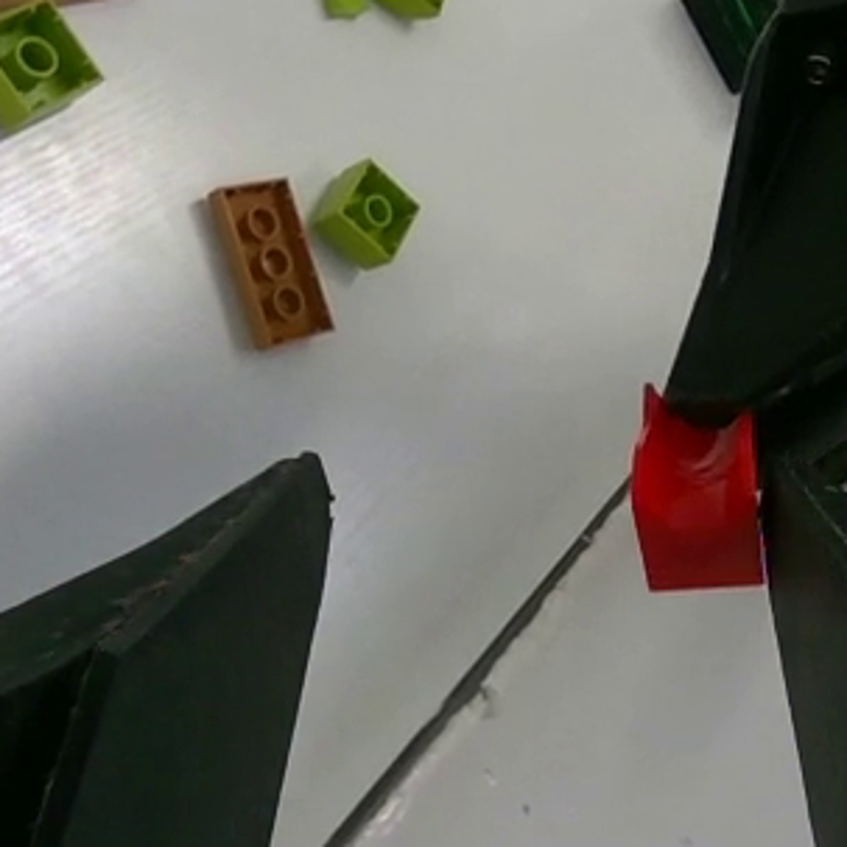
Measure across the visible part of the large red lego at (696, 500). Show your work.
Actual size: about 2.3 cm
Edge pixels: (692, 426), (701, 588)
Size in pixels = sqrt((701 - 692)^2 + (588 - 426)^2) = 162 px
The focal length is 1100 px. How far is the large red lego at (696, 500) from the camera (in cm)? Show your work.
Distance = focal length * actual size / size in pixels = 1100 * 2.3 / 162 = 15.6 cm
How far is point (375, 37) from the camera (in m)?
0.49
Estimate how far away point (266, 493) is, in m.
0.13
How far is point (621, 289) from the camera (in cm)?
59.2
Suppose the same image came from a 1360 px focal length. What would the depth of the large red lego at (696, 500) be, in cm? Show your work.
Distance = focal length * actual size / size in pixels = 1360 * 2.3 / 162 = 19.3 cm
